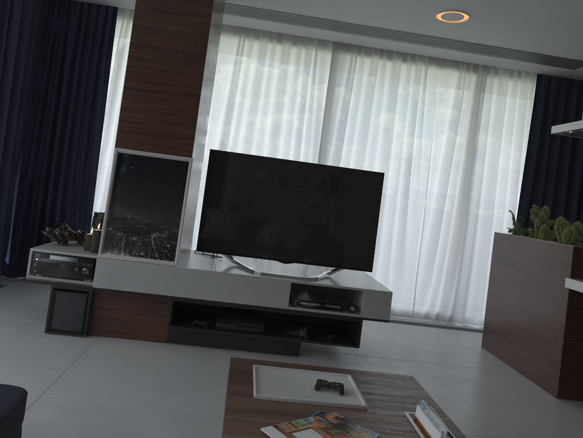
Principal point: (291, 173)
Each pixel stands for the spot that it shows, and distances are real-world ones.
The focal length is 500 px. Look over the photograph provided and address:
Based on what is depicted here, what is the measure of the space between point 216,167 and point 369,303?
1.37m

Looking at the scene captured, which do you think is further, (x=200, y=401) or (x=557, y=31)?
(x=557, y=31)

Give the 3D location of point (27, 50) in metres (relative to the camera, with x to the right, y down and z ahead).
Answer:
(-2.31, -1.08, 4.40)

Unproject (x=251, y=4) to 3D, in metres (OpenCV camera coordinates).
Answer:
(-0.33, -1.39, 4.14)

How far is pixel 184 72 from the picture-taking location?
330cm

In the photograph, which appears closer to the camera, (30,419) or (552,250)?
(30,419)

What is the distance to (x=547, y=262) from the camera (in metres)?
3.45

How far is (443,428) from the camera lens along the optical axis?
1.57 metres

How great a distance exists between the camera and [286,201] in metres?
3.48

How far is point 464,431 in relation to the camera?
8.23 ft

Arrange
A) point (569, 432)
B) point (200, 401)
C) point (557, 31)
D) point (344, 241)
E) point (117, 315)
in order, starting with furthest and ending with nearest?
point (557, 31), point (344, 241), point (117, 315), point (569, 432), point (200, 401)

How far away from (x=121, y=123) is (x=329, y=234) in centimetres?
157

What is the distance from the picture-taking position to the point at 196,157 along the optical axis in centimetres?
353

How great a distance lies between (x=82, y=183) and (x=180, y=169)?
1787 millimetres

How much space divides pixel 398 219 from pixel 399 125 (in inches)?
36.5

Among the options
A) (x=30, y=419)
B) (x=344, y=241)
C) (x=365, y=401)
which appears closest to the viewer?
(x=365, y=401)

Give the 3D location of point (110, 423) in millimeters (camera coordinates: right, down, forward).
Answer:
(-766, 1055, 2131)

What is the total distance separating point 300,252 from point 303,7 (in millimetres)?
1961

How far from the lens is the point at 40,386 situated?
7.85ft

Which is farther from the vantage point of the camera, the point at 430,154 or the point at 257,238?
the point at 430,154

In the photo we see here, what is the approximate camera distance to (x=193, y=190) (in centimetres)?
363

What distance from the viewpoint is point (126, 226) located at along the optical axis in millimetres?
3210

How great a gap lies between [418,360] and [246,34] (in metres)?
3.25
